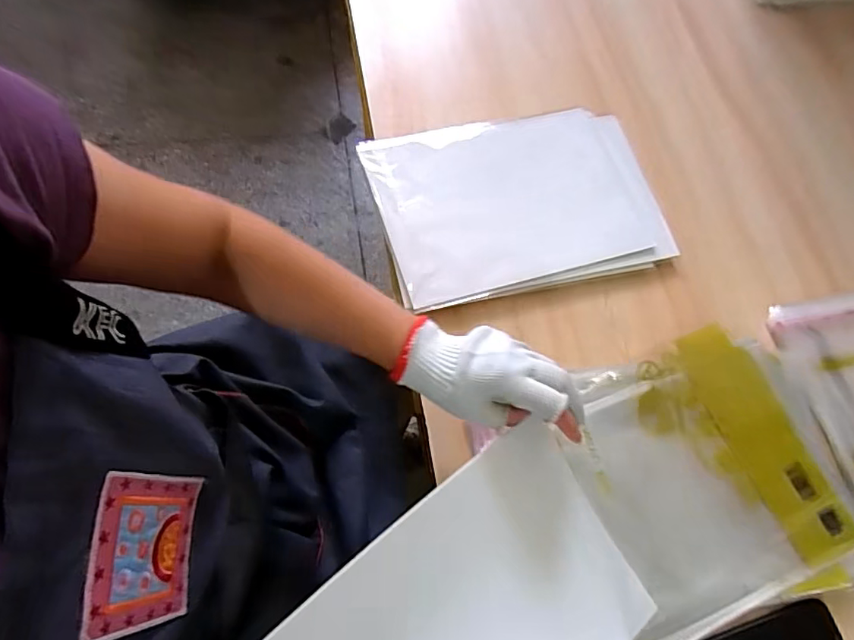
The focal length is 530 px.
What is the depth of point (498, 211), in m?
0.60
